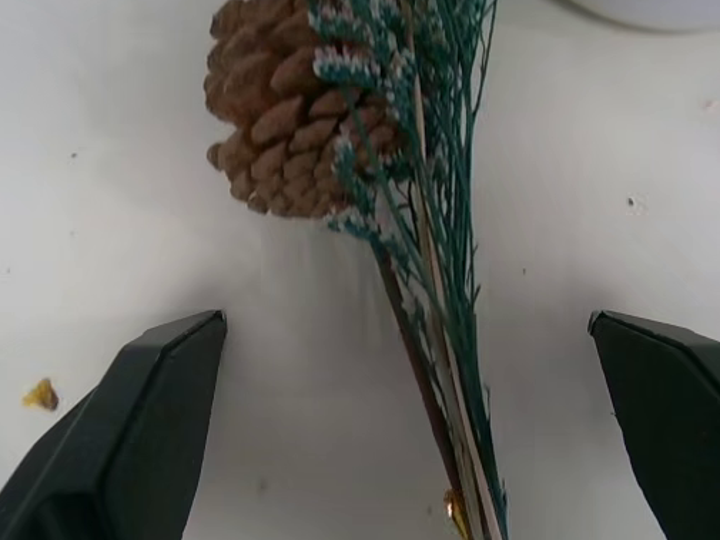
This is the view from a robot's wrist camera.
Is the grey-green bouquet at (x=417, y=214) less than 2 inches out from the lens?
No.
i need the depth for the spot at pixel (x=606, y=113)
4.6 inches.
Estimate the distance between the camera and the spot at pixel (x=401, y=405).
4.0 inches.
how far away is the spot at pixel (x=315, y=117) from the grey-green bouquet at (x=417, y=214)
0.9 inches.
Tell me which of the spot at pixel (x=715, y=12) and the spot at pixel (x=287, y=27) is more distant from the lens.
The spot at pixel (x=715, y=12).
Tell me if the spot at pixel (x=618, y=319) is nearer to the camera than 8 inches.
Yes.
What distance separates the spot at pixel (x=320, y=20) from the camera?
3.4 inches.
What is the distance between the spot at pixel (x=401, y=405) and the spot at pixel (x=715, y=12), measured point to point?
3.9 inches.
